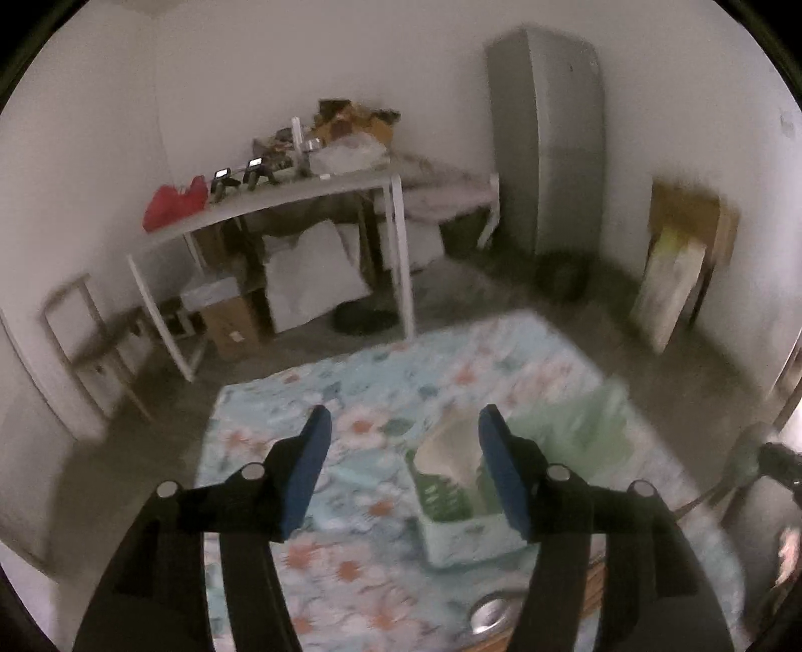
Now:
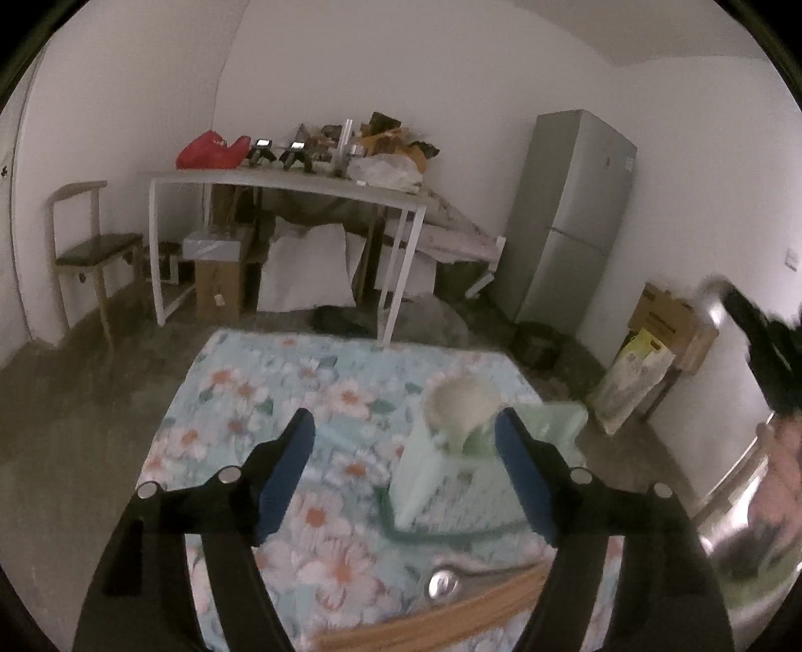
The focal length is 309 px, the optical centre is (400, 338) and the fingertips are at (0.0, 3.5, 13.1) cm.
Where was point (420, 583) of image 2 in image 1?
[466, 616]
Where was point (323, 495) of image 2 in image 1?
[352, 546]
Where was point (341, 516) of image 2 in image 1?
[374, 563]
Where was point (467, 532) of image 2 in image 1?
[512, 549]
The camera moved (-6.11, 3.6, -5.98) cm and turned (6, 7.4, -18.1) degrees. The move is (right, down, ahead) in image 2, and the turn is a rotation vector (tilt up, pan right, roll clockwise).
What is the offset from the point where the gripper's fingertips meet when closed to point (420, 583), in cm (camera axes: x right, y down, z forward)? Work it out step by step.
Match in image 1: (466, 616)
Lens distortion: too large to triangulate
Depth by eye ≈ 21.3 cm
Right of the camera ≈ 1.8 cm
Down from the camera ≈ 22.1 cm
From the fingertips = (right, down, depth) − fingertips = (1.8, 22.1, 21.3) − (0.0, 3.5, 13.1) = (1.8, 18.6, 8.2) cm
Between the fingers? no
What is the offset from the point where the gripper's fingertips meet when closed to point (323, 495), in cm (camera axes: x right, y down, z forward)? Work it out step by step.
Match in image 1: (352, 546)
Lens distortion: too large to triangulate
Depth by eye ≈ 27.0 cm
Right of the camera ≈ -7.6 cm
Down from the camera ≈ 15.5 cm
From the fingertips = (right, down, depth) − fingertips = (-7.6, 15.5, 27.0) − (0.0, 3.5, 13.1) = (-7.6, 12.0, 13.9) cm
Between the fingers? no
